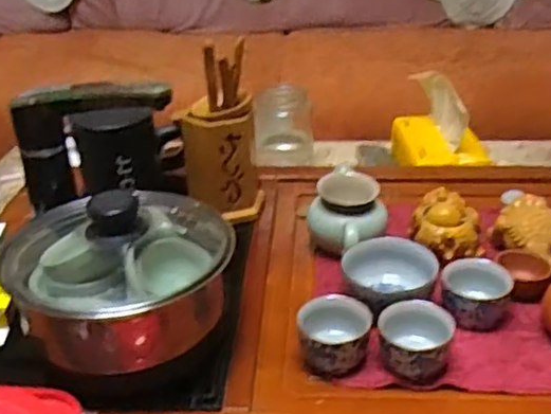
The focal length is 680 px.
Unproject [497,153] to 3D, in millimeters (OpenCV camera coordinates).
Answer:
(327, -79, 994)

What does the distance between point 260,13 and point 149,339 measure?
1510 millimetres

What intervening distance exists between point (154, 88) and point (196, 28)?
4.727ft

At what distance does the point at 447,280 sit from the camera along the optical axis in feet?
1.86

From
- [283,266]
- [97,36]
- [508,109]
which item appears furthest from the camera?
[97,36]

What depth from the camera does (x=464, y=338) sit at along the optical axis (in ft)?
1.78

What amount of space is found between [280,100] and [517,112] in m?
0.75

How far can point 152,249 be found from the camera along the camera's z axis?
20.50 inches

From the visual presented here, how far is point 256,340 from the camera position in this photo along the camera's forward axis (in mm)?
559

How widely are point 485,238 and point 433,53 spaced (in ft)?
3.54

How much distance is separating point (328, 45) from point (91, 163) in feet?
3.87

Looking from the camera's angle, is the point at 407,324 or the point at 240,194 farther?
the point at 240,194

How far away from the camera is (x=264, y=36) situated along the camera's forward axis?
1850 millimetres

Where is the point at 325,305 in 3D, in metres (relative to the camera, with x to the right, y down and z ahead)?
(0.038, 0.076, 0.523)

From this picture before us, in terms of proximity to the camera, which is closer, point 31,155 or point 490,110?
point 31,155

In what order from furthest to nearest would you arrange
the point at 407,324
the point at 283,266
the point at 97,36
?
1. the point at 97,36
2. the point at 283,266
3. the point at 407,324

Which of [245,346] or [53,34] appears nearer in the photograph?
[245,346]

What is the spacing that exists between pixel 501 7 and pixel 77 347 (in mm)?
1667

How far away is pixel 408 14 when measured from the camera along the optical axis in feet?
5.95

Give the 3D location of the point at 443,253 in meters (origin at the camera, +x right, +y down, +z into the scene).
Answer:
(0.152, 0.042, 0.615)

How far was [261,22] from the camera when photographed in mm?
1879

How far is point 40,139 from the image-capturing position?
539mm

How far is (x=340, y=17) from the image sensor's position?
1834 mm
